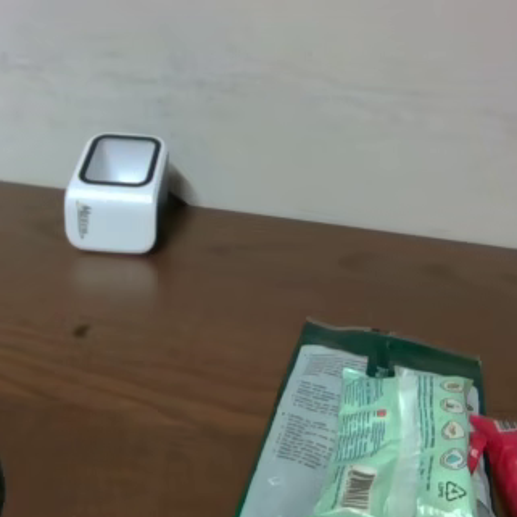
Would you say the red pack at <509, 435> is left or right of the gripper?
Right.
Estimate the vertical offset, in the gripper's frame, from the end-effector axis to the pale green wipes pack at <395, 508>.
12.5 centimeters down.
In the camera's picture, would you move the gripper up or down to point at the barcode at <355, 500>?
Down.
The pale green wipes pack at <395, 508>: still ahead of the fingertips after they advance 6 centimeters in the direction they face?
Yep.
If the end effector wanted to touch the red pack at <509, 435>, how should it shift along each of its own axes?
14.8 centimeters right, 13.4 centimeters down and 17.1 centimeters forward.
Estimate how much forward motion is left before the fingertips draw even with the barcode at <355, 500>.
11.7 centimeters.
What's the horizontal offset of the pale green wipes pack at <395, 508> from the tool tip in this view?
6.5 centimeters right.
